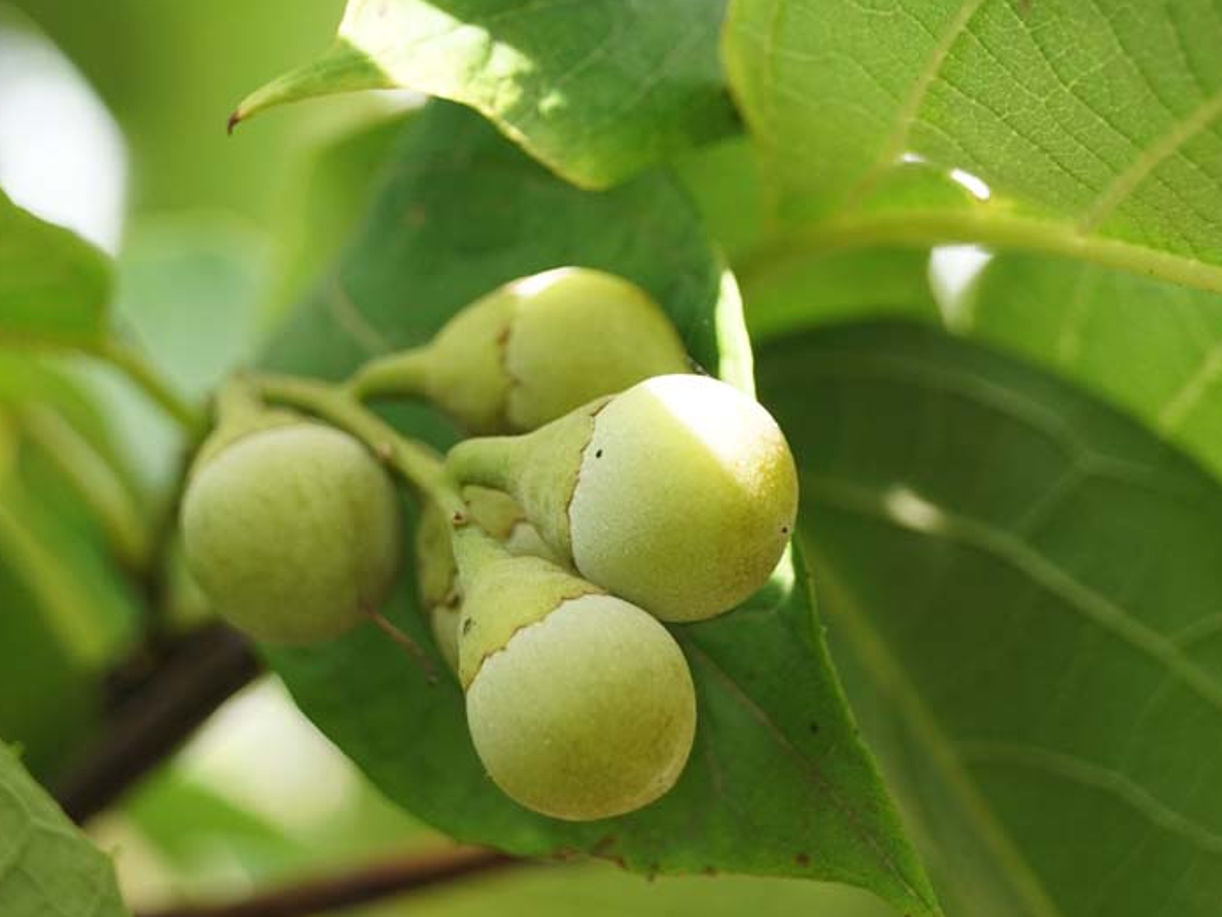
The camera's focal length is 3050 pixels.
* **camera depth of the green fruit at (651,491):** 16 cm
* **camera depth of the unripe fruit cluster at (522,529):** 17 cm
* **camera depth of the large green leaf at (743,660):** 17 cm
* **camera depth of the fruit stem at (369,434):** 18 cm
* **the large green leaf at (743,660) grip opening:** 3 cm
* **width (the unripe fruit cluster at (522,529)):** 3 cm
